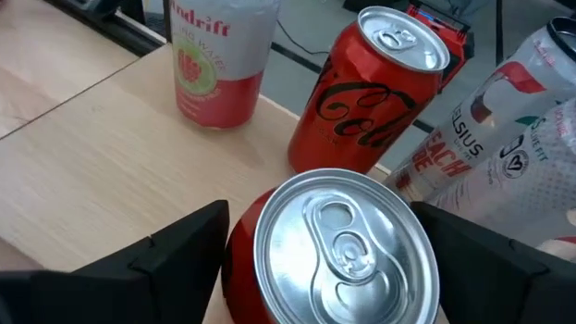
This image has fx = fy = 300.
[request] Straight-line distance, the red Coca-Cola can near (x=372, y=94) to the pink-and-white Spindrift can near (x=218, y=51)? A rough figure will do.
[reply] 9 cm.
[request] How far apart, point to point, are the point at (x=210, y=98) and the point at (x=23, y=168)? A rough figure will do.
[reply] 12 cm.
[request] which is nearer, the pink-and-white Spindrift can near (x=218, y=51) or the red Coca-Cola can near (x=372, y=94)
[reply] The red Coca-Cola can.
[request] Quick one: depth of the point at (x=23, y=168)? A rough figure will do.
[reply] 19 cm.
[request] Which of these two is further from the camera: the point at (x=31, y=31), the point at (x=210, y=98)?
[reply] The point at (x=31, y=31).
